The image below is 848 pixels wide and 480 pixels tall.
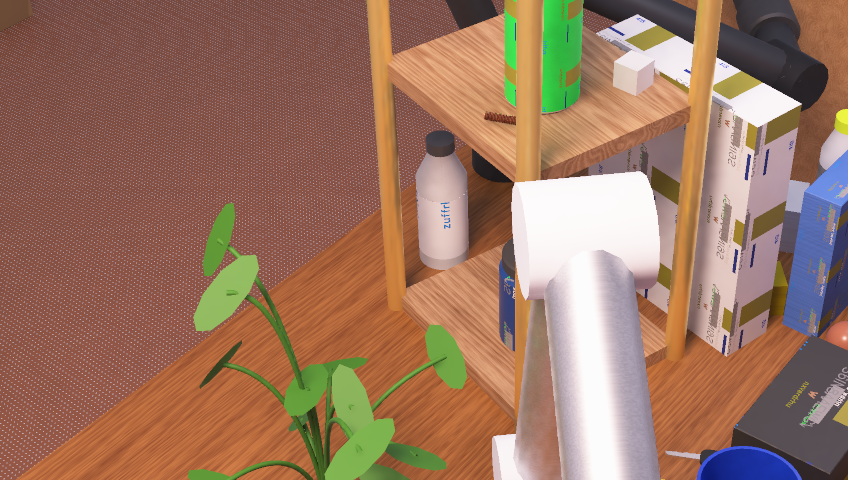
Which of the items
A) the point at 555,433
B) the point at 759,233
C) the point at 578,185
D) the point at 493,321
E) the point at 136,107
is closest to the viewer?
the point at 578,185

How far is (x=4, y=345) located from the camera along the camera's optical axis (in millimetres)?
2710

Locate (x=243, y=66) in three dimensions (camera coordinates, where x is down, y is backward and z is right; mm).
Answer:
(-427, -3469, -444)

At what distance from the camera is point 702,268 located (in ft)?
4.540

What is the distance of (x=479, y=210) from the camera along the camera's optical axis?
161.3 cm

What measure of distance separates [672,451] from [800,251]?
0.240 m

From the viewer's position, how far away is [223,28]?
361.6 cm

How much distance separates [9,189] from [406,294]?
186.5 centimetres

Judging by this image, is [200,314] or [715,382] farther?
[715,382]

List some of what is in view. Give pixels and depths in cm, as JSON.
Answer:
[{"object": "bottle", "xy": [442, 204], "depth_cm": 147.7}]

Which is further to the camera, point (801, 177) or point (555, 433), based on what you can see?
point (801, 177)

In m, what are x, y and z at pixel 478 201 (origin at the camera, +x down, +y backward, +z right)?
(-0.044, -1.626, 0.063)

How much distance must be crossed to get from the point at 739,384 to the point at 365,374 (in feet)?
1.211

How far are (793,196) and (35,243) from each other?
1878 mm

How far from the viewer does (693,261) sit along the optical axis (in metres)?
1.334

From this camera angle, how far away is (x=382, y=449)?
960 millimetres

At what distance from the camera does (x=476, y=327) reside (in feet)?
4.705

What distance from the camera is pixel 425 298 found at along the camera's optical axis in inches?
57.94
